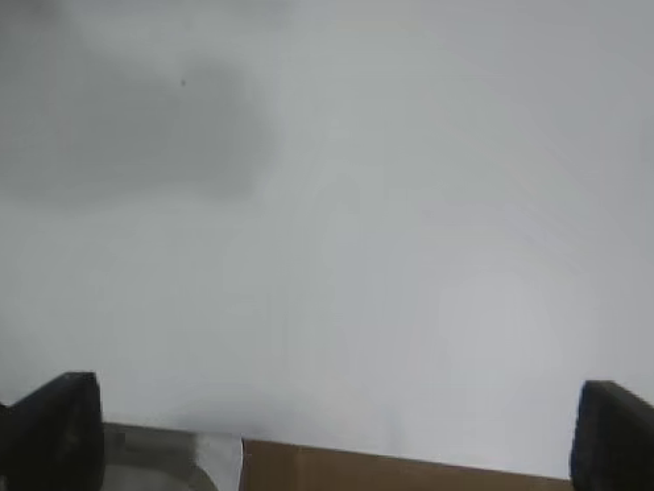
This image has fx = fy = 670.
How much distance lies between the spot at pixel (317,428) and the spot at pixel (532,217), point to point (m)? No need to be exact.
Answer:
~0.15 meters
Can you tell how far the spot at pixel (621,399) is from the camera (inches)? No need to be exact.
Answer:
4 inches from the camera.
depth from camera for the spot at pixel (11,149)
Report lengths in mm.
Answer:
About 332 millimeters.
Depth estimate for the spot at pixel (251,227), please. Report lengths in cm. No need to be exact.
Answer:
34 centimeters or so.
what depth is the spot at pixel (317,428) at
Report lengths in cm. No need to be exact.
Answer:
34 centimeters.
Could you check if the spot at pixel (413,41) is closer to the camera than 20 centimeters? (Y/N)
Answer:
N.
